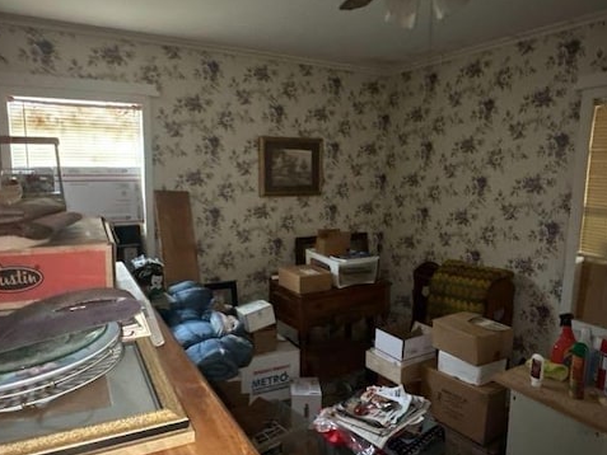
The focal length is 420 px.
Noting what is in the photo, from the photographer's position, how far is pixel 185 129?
289 centimetres

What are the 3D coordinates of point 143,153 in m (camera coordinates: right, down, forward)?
(-1.06, -0.49, 2.77)

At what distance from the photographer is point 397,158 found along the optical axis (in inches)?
144

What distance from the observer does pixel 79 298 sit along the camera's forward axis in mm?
580

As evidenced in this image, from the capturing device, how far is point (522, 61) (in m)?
2.73

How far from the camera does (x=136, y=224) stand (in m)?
2.81

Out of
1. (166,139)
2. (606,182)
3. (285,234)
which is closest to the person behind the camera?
(606,182)

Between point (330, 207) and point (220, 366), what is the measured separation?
6.00 feet

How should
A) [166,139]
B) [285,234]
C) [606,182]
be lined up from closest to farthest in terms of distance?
[606,182] → [166,139] → [285,234]

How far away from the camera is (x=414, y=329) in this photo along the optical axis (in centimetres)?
273

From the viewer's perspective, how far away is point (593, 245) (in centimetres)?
247

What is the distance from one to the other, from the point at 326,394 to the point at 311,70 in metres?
2.44

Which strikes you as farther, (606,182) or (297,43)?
(297,43)

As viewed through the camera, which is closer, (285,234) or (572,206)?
(572,206)

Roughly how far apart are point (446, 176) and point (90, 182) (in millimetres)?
2498

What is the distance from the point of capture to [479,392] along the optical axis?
85.9 inches

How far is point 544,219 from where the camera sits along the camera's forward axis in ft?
8.75

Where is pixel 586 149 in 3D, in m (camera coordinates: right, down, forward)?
(1.58, -0.44, 2.44)

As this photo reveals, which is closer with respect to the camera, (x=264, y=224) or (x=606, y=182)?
(x=606, y=182)

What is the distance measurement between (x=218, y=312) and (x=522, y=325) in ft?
6.50

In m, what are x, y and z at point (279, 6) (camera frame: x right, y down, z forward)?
(-0.13, -1.15, 2.23)

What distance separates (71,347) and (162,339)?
254mm

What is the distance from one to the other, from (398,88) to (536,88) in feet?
3.83
